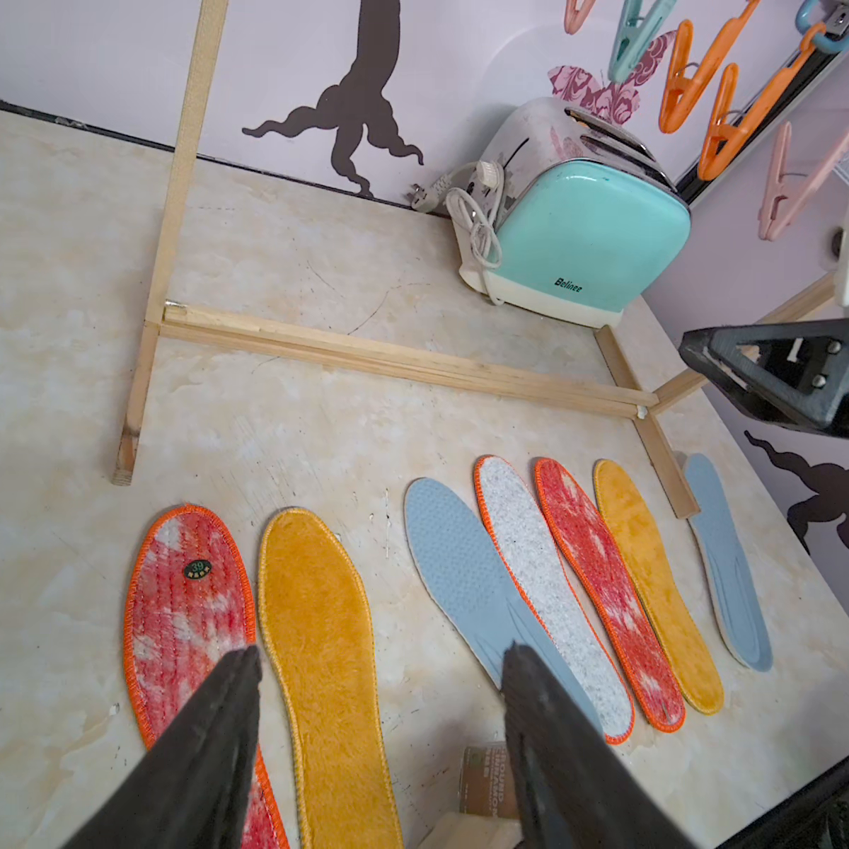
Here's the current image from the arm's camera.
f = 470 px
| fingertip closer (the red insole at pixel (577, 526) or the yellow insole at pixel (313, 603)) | the yellow insole |
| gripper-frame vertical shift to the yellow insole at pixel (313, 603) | down 184 mm |
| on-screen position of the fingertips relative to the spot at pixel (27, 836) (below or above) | above |
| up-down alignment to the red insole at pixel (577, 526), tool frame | down 232 mm |
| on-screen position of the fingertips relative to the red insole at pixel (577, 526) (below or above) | below |
